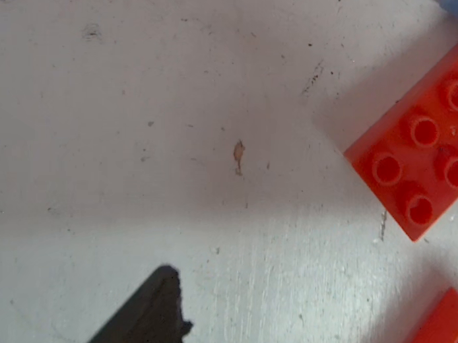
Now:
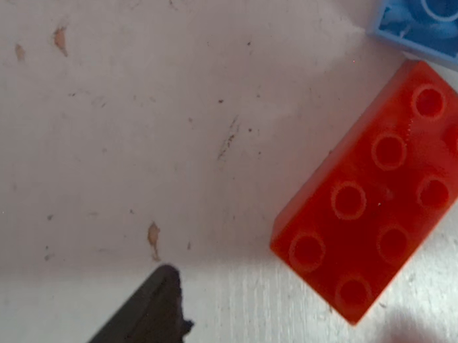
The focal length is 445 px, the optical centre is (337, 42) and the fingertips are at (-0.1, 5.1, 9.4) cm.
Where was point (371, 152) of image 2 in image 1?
[447, 94]
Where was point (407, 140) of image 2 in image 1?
out of view
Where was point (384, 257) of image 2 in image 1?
[449, 183]
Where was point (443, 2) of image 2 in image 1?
out of view
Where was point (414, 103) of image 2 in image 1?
out of view
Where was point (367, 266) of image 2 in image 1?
[435, 188]
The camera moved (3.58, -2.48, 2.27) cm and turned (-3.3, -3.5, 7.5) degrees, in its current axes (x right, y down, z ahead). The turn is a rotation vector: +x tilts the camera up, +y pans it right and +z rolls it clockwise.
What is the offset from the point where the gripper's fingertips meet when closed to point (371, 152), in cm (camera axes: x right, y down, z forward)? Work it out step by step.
In image 1: (447, 94)
Lens distortion: small
Corrected for the turn = (447, 94) rotated by (3.3, 3.5, -7.5) degrees = (480, 52)
Shift in x = 480 − 371 = 109 px
Pixels from centre = 480 − 337 = 143 px
Depth = (focal length × move right − pixels from centre × move ahead) / shift = (445 × 3.58 − 143 × 2.27) / 109 = (1593.1 − 324.61) / 109 = 1268.49 / 109 = 11.6 cm
Right of the camera ≈ 0.9 cm
Down from the camera ≈ 2.7 cm
Offset = (right, down, depth) − fingertips = (0.9, 2.7, 11.6) − (-0.1, 5.1, 9.4) = (1.0, -2.4, 2.2) cm
If I closed now, would that point be between the fingertips? no
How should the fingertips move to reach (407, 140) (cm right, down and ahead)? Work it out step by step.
In image 1: out of view, so can't triangulate
Depth by eye ≈ 12.4 cm
Right of the camera ≈ 1.9 cm
Down from the camera ≈ 2.5 cm
Offset = (right, down, depth) − fingertips = (1.9, 2.5, 12.4) − (-0.1, 5.1, 9.4) = (2.0, -2.6, 3.0) cm
If I closed now, would that point be between the fingertips? no
